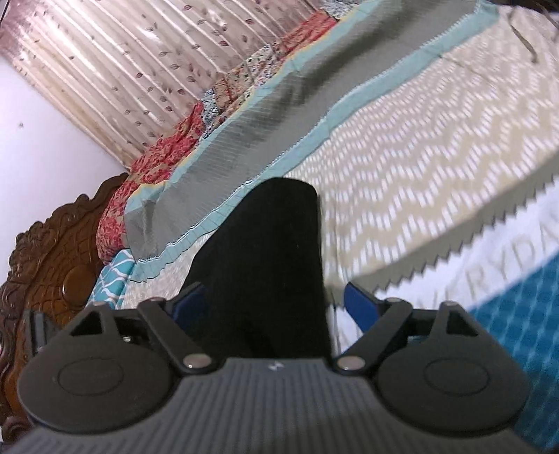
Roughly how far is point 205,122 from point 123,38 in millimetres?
899

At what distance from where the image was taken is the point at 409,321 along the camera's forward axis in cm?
7.9

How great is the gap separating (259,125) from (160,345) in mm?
803

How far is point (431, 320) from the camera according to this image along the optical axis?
77 mm

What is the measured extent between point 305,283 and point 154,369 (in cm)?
17.8

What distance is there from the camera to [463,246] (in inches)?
6.12

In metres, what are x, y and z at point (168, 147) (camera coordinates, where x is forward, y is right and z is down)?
(1.344, -0.590, -0.440)

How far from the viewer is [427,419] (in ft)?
0.110

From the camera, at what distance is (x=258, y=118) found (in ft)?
2.565

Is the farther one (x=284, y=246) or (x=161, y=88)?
(x=161, y=88)

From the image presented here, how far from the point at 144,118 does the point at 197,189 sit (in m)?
1.015

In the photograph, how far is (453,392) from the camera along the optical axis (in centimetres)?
3.8

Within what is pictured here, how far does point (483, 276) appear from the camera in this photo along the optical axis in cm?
13.2

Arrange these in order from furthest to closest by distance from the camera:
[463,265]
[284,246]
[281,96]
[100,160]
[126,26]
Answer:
[100,160] → [126,26] → [281,96] → [284,246] → [463,265]

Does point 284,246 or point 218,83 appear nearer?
point 284,246

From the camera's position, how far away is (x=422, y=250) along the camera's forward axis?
0.184 meters

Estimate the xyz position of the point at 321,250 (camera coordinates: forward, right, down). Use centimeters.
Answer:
(27.2, 5.0, 2.6)

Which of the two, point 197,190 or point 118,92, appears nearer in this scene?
point 197,190

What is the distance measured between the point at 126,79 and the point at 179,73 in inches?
15.04

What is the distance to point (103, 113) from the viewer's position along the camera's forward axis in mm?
1427

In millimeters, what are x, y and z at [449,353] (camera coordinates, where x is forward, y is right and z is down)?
(52, 47, 34)

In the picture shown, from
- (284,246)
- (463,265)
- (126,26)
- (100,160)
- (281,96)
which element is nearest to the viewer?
(463,265)

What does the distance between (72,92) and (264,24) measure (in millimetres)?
1404
